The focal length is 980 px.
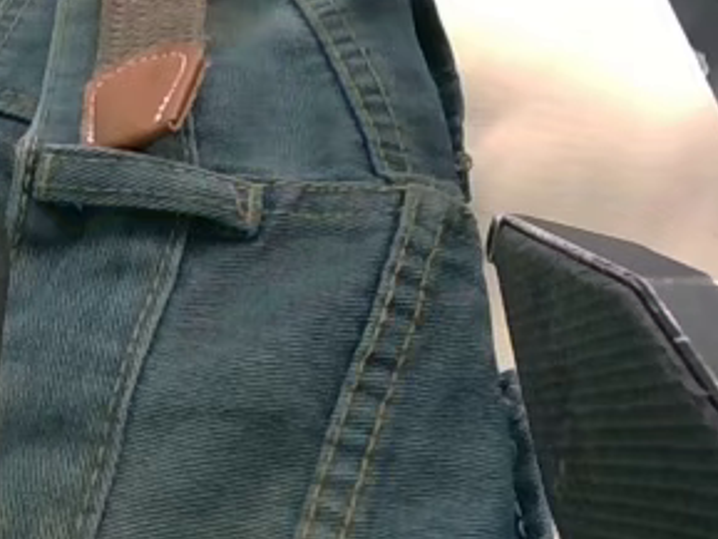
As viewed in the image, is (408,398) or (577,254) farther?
(408,398)

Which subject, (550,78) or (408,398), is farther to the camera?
(550,78)

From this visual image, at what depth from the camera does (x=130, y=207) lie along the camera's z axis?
23.9 cm

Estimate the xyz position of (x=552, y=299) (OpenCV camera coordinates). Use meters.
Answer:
(0.017, 0.003, 0.092)

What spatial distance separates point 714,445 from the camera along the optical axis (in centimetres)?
6.8

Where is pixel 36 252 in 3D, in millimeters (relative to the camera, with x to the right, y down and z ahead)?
(-79, -4, 231)

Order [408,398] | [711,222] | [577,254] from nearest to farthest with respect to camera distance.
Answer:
[577,254]
[408,398]
[711,222]

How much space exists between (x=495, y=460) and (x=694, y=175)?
5.64 inches

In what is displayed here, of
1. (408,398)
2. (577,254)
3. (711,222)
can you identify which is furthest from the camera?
(711,222)

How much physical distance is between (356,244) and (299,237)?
0.014 m

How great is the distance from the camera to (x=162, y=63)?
0.260 m

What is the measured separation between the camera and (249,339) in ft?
0.749

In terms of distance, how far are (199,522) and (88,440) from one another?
0.098 feet

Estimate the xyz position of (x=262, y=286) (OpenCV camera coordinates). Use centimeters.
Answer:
(-2.4, 0.4, 23.7)

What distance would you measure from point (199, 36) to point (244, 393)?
107 mm

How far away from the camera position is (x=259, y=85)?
276mm

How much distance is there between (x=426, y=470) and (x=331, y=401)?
25 millimetres

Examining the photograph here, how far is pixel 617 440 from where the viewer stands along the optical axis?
79 mm

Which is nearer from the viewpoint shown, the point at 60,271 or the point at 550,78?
the point at 60,271

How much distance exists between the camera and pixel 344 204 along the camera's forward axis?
0.842 ft

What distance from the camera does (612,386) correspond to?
0.080 meters

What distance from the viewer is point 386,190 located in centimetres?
26.2

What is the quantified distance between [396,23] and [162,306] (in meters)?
0.123
